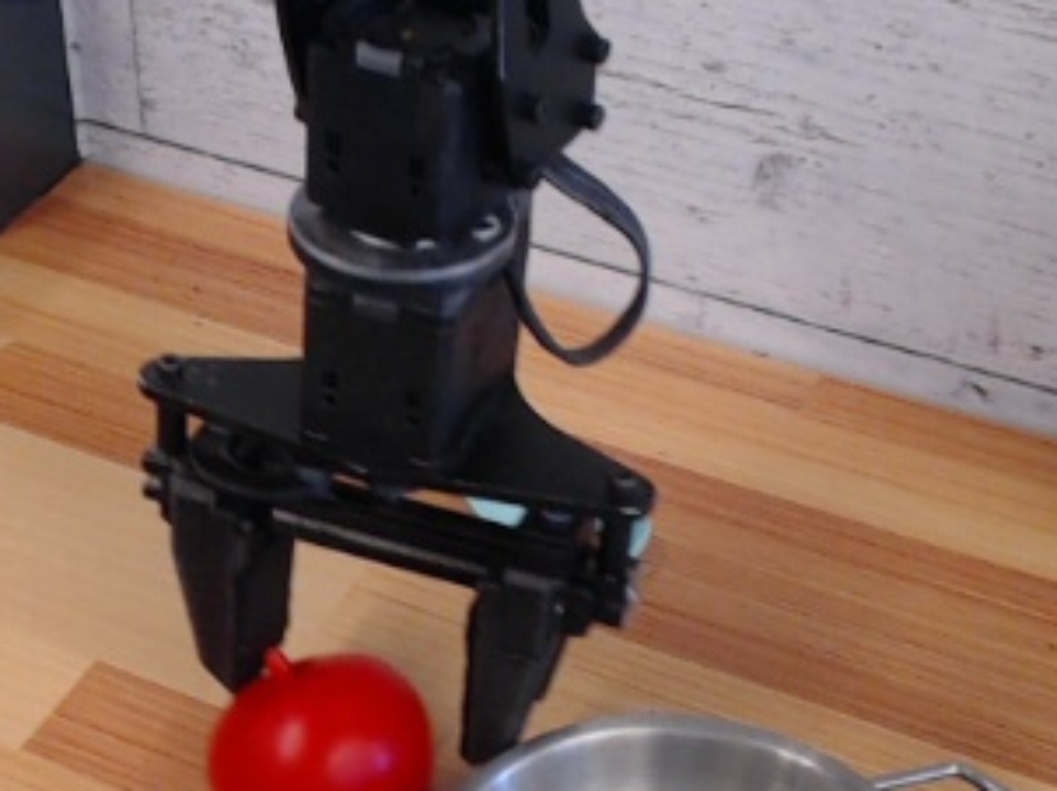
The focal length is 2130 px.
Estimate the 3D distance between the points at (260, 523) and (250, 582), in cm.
1.4
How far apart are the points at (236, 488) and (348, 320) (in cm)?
5.2
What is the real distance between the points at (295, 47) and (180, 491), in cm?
9.2
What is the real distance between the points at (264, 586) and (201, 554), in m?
0.022
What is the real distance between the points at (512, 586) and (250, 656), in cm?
7.1
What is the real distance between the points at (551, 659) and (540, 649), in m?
0.004
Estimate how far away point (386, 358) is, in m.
0.376
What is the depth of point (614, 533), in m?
0.391
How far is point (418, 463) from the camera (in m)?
0.388
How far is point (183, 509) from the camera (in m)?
0.412
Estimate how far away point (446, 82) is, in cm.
33.8
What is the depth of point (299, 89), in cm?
36.2
